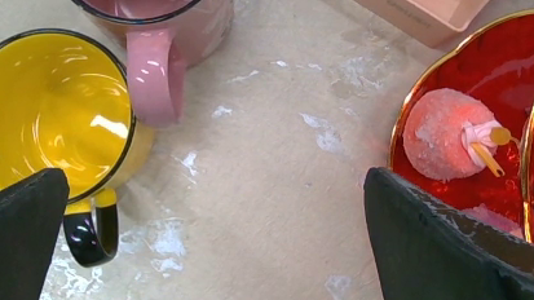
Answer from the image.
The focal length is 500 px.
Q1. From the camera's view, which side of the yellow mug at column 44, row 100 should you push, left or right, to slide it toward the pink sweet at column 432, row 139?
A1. left

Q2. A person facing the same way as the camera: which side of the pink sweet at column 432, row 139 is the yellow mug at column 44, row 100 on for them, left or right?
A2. left

